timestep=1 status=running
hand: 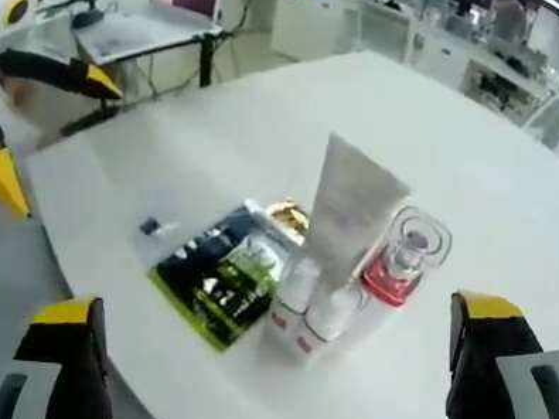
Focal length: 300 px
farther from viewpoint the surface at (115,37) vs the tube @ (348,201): The surface at (115,37).
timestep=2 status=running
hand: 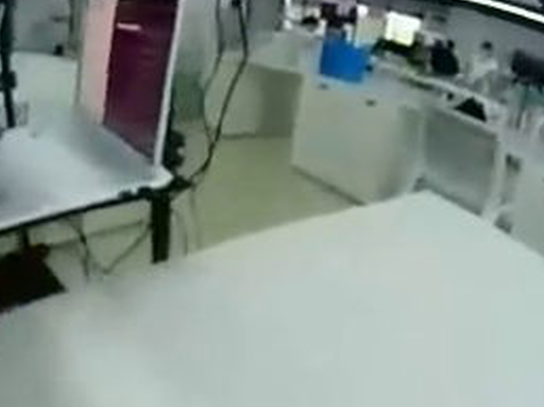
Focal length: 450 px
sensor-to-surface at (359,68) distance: 300.0 centimeters.
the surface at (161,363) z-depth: 43.2 centimeters.
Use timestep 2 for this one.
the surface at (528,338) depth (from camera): 58.4 centimeters.
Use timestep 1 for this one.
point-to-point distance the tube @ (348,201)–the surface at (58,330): 16.3 centimeters.
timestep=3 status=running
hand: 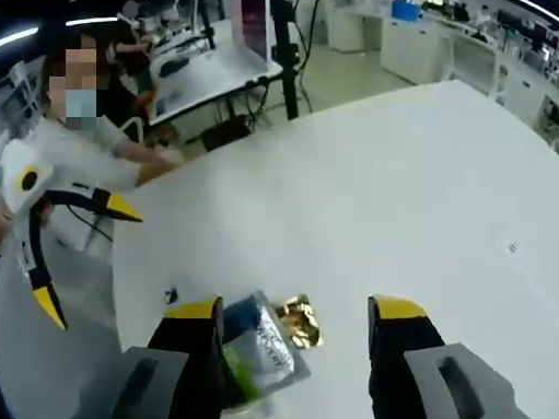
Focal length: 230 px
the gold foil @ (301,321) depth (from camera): 24.2 centimeters.
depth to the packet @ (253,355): 22.3 centimeters.
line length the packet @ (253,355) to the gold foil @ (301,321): 6.9 centimeters.
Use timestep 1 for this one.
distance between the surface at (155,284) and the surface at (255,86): 49.7 centimeters.
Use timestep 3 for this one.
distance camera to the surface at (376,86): 201.9 centimeters.
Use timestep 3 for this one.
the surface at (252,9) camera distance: 32.4 centimeters.
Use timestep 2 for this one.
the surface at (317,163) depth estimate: 307.0 centimeters.
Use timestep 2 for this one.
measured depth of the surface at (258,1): 492.3 centimeters.
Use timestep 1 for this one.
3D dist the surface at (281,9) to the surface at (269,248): 297.8 centimeters.
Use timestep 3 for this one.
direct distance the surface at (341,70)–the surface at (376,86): 59.8 centimeters.
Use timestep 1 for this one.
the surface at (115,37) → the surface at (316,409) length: 65.2 centimeters.
